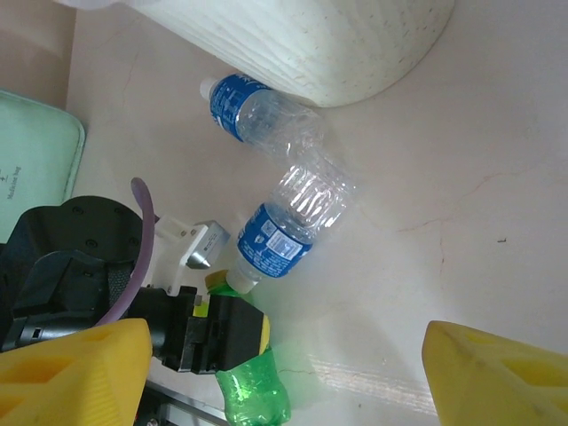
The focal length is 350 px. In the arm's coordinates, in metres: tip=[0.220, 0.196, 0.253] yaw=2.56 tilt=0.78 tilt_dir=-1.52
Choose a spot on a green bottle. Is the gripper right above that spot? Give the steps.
Green bottle: at (253, 394)
Going straight down, the gripper lands at: (429, 285)
Error right in the image ≈ -0.152 m
Error up in the image ≈ -0.104 m
Image right, in the arm's axes = (cos(yaw), sin(yaw)) = (cos(2.56), sin(2.56)) = (-0.836, 0.549)
Image up, in the arm's axes = (-sin(yaw), cos(yaw)) = (-0.549, -0.836)
Move = error right · image right + error up · image up = -0.152 · (-0.836, 0.549) + (-0.104) · (-0.549, -0.836) = (0.184, 0.003) m
New position = tip + move = (0.220, 0.196) + (0.184, 0.003) = (0.404, 0.199) m
Distance to move = √(0.184² + 0.003²) = 0.184 m
Lined up (within 0.02 m)? 0.184 ≥ 0.02, so no
